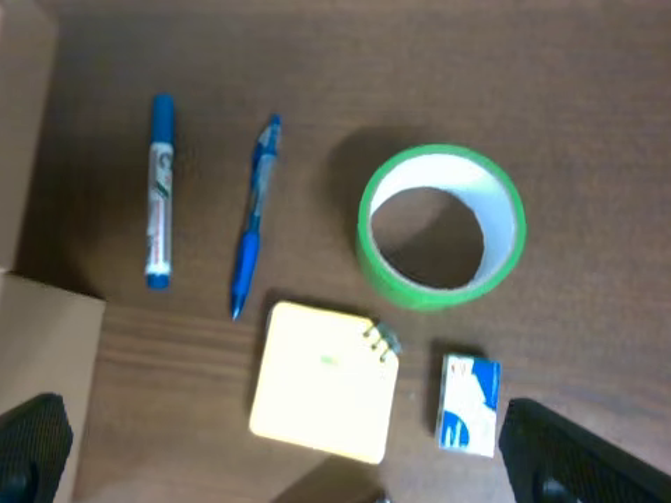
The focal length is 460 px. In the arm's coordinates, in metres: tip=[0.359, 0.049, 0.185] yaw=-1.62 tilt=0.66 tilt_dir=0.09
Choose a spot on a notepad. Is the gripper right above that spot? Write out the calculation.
Notepad: pixel (329, 368)
Going straight down, the gripper lands at: (318, 377)
Error right in the picture ≈ 0.007 m
Error up in the picture ≈ 0.005 m
Picture right, in the arm's axes = (cos(yaw), sin(yaw)) = (cos(-1.62), sin(-1.62)) = (-0.049, -0.999)
Picture up, in the arm's axes = (-sin(yaw), cos(yaw)) = (0.999, -0.049)
Move = error right × picture right + error up × picture up = 0.007 × (-0.049, -0.999) + 0.005 × (0.999, -0.049) = (0.005, -0.007) m
Target = tip + move = (0.359, 0.049) + (0.005, -0.007) = (0.364, 0.042) m
Length of the move = √(0.005² + (-0.007)²) = 0.009 m
Lined up (within 0.02 m)? 0.009 < 0.02, so yes
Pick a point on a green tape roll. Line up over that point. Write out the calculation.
Green tape roll: pixel (448, 168)
Going straight down, the gripper lands at: (318, 377)
Error right in the picture ≈ 0.079 m
Error up in the picture ≈ 0.122 m
Picture right, in the arm's axes = (cos(yaw), sin(yaw)) = (cos(-1.62), sin(-1.62)) = (-0.049, -0.999)
Picture up, in the arm's axes = (-sin(yaw), cos(yaw)) = (0.999, -0.049)
Move = error right × picture right + error up × picture up = 0.079 × (-0.049, -0.999) + 0.122 × (0.999, -0.049) = (0.118, -0.085) m
Target = tip + move = (0.359, 0.049) + (0.118, -0.085) = (0.477, -0.036) m
Length of the move = √(0.118² + (-0.085)²) = 0.145 m
Lined up before moving (within 0.02 m)? 0.145 ≥ 0.02, so no
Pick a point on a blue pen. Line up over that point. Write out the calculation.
Blue pen: pixel (267, 144)
Going straight down, the gripper lands at: (318, 377)
Error right in the picture ≈ -0.034 m
Error up in the picture ≈ 0.154 m
Picture right, in the arm's axes = (cos(yaw), sin(yaw)) = (cos(-1.62), sin(-1.62)) = (-0.049, -0.999)
Picture up, in the arm's axes = (-sin(yaw), cos(yaw)) = (0.999, -0.049)
Move = error right × picture right + error up × picture up = -0.034 × (-0.049, -0.999) + 0.154 × (0.999, -0.049) = (0.156, 0.026) m
Target = tip + move = (0.359, 0.049) + (0.156, 0.026) = (0.515, 0.075) m
Length of the move = √(0.156² + 0.026²) = 0.158 m
Lined up before moving (within 0.02 m)? 0.158 ≥ 0.02, so no
